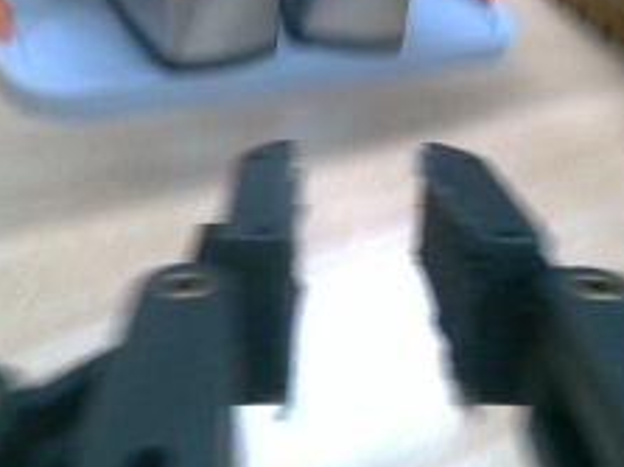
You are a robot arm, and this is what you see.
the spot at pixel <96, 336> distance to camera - 6.4 inches
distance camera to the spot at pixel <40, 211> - 7.1 inches
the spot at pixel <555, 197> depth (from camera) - 9.7 inches
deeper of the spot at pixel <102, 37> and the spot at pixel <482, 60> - the spot at pixel <482, 60>
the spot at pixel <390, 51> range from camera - 10.1 inches
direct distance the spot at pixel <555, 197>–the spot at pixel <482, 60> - 3.4 inches
